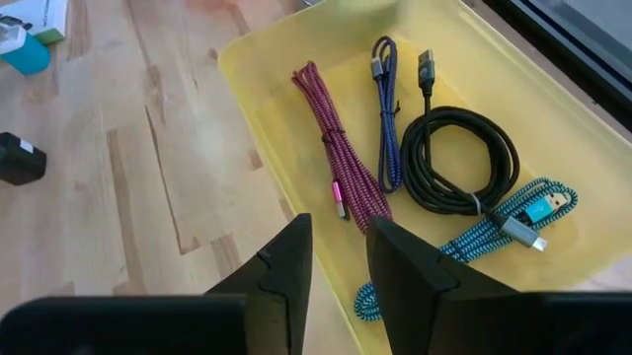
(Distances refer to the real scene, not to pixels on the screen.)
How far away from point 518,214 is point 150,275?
0.894 feet

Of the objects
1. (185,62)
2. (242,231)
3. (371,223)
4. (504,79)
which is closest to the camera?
(371,223)

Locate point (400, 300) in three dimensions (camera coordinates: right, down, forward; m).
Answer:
(0.021, 0.029, 0.076)

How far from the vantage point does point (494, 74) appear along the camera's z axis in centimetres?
28.0

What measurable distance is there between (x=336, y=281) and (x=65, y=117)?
0.324m

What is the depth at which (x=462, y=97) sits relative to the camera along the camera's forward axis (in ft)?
0.912

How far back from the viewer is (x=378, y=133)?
27.3 centimetres

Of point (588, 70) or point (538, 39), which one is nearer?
point (588, 70)

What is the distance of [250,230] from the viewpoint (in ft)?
0.826

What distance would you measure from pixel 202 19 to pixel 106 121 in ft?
0.524

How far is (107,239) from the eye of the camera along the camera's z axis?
10.43 inches

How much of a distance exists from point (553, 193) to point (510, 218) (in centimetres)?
4.3

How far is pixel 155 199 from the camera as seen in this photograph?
0.275 meters

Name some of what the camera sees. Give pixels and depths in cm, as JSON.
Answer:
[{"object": "yellow bin", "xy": [297, 159], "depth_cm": 27.3}]

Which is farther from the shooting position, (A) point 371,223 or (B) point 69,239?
(B) point 69,239

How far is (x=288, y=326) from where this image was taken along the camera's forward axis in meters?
0.061

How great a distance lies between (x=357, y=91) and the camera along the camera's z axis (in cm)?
29.6

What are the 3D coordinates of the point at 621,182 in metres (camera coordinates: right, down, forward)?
(0.216, 0.003, 0.223)
